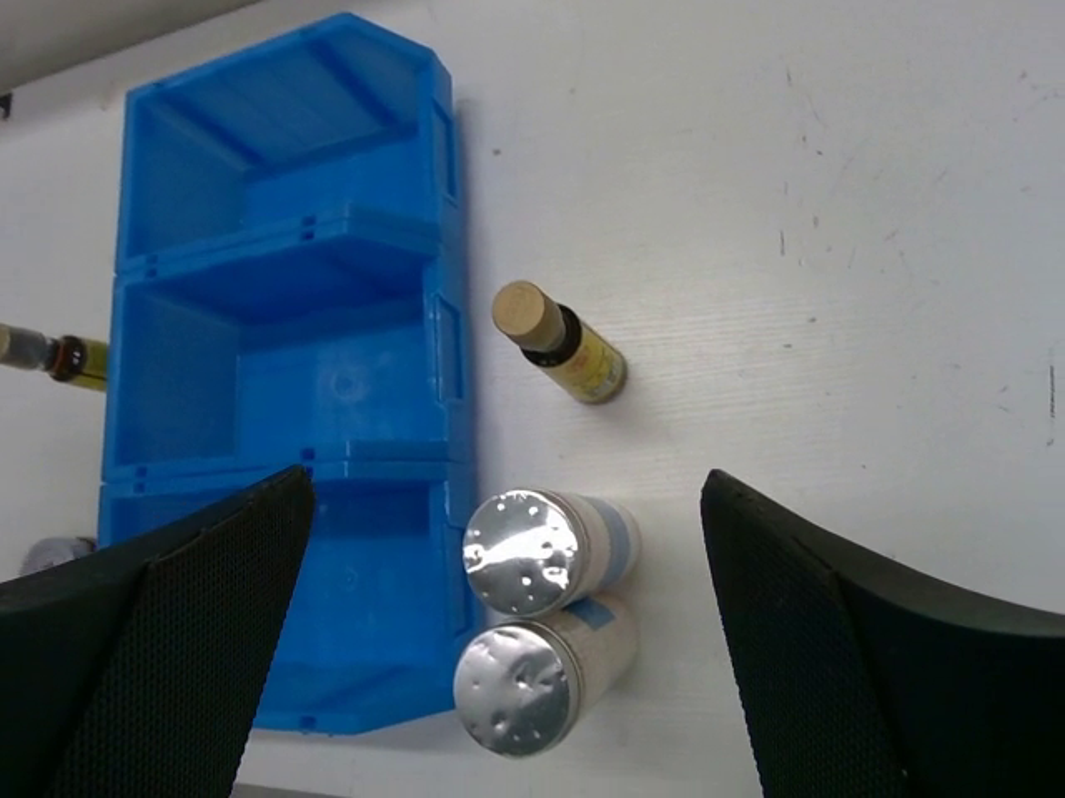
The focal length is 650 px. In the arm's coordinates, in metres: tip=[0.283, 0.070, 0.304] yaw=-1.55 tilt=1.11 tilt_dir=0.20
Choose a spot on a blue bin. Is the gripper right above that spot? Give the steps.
Blue bin: at (290, 306)
Spot straight below the gripper: (678, 516)
Error right in the picture ~ -0.294 m
Error up in the picture ~ 0.165 m
Picture right, in the arm's axes = (cos(yaw), sin(yaw)) = (cos(-1.55), sin(-1.55)) = (0.021, -1.000)
Picture up, in the arm's axes = (-sin(yaw), cos(yaw)) = (1.000, 0.021)
Move = error right * picture right + error up * picture up = -0.294 * (0.021, -1.000) + 0.165 * (1.000, 0.021) = (0.159, 0.297) m
Target = tip + move = (0.283, 0.070) + (0.159, 0.297) = (0.442, 0.367) m
Length of the move = sqrt(0.159**2 + 0.297**2) = 0.337 m
Lined up (within 0.02 m)? 0.337 >= 0.02, so no
